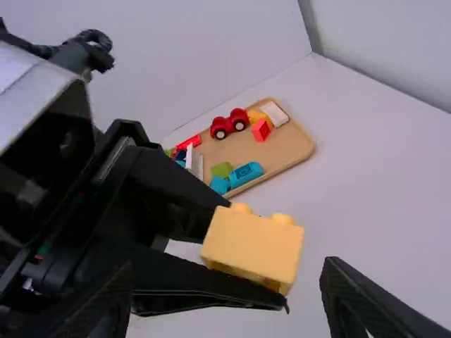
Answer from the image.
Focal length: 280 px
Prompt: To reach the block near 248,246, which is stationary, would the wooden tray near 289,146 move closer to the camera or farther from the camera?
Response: closer

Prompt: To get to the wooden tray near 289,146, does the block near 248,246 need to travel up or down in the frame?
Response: up

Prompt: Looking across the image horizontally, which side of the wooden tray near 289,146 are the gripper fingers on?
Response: left

